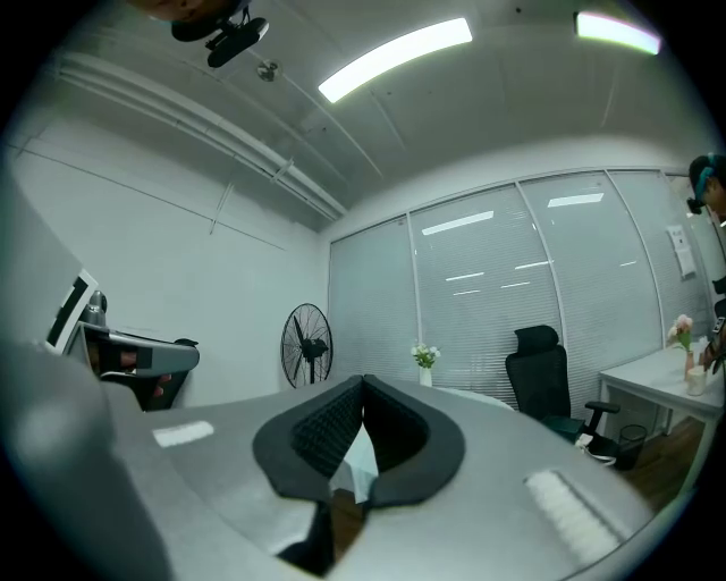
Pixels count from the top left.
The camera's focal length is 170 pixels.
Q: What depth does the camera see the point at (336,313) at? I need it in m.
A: 1.95
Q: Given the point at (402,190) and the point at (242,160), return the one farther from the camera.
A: point at (402,190)
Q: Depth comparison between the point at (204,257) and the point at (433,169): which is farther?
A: point at (433,169)
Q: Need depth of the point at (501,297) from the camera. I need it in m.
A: 1.07
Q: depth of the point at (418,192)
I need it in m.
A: 1.64
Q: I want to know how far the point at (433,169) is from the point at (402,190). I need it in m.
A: 0.43
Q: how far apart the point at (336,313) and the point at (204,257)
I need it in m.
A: 1.45
